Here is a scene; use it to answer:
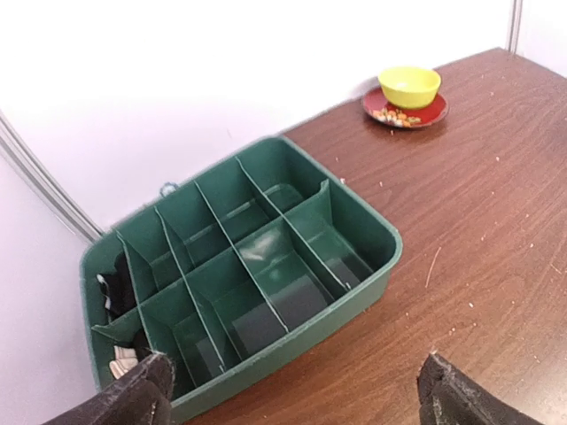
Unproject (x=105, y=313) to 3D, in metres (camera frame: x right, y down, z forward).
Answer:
(-0.214, 0.106, 0.288)

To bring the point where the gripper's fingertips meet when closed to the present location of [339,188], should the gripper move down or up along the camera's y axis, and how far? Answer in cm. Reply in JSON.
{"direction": "up", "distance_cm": 8.6}

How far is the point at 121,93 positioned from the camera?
36.5 cm

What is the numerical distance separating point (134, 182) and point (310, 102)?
349mm

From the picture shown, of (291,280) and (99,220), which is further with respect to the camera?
(99,220)

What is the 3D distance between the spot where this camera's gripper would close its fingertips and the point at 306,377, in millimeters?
195

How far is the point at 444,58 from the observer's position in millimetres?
594

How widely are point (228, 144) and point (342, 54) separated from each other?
269mm

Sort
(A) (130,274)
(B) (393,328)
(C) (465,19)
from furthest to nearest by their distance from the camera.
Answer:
(C) (465,19)
(A) (130,274)
(B) (393,328)

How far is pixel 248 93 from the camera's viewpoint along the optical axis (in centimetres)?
46.1

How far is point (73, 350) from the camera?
0.299 m

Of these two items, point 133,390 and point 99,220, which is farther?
point 99,220

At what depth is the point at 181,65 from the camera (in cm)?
38.2

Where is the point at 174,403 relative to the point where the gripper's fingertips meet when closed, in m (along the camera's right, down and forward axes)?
(-0.091, 0.087, 0.096)

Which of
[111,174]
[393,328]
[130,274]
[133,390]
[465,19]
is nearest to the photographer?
[133,390]

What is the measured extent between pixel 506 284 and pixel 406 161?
227mm

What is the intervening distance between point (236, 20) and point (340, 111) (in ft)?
0.831

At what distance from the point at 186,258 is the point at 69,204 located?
27.0cm

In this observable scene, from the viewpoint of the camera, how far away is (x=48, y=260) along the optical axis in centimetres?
34.0

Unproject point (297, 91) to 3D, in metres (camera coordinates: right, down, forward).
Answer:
(0.011, -0.232, 0.499)

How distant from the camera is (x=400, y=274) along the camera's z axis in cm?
30.9

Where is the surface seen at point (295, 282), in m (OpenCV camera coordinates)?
(0.005, 0.067, 0.328)

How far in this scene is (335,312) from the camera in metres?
0.227

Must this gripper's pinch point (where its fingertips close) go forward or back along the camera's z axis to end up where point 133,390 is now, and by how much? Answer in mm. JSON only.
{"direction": "back", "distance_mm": 25}

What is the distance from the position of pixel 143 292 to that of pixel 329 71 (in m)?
0.470

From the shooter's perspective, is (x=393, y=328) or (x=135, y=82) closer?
(x=393, y=328)

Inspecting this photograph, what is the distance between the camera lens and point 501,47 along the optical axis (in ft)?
2.141
